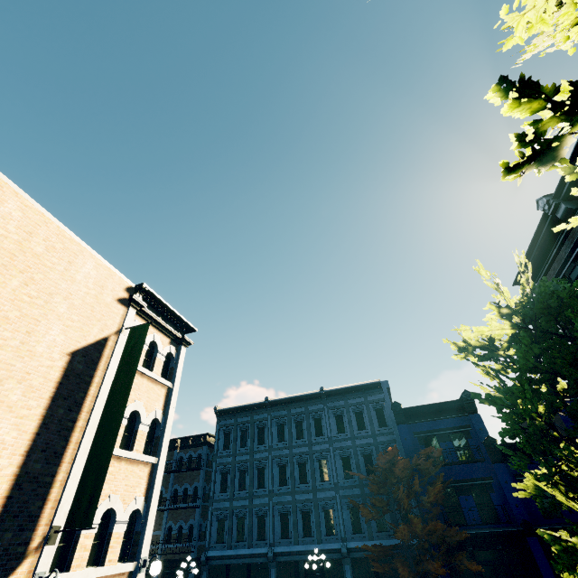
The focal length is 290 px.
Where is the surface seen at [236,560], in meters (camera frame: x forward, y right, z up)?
(19.83, -3.62, -18.62)

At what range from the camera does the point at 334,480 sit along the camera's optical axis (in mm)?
20781

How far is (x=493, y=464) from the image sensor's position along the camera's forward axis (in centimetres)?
1819

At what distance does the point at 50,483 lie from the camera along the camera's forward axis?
6441 millimetres

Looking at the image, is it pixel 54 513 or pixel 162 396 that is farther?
pixel 162 396

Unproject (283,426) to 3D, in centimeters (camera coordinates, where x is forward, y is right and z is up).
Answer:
(2438, -50, -1162)

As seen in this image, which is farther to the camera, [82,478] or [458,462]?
[458,462]

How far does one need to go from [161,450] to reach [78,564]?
3221 mm

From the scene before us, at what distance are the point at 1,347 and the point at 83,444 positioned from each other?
3050mm

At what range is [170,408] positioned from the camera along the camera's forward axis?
10.5 metres

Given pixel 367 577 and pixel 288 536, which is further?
pixel 288 536

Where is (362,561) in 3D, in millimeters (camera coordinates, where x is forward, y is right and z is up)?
(17969, 4576, -16930)

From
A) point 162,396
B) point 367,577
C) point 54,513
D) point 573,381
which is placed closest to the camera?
point 54,513

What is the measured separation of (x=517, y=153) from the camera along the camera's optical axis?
263 centimetres

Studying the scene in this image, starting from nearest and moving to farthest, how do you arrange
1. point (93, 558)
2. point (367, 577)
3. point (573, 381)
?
1. point (93, 558)
2. point (573, 381)
3. point (367, 577)

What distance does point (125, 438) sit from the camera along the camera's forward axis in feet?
29.1

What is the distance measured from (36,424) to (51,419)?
1.10ft

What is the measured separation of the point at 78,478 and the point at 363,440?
19499 millimetres

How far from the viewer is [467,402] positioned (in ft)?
66.1

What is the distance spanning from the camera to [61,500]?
21.4 feet

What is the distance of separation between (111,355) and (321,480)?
62.3 ft

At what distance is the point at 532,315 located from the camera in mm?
9336

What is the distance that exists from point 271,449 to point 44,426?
65.3ft
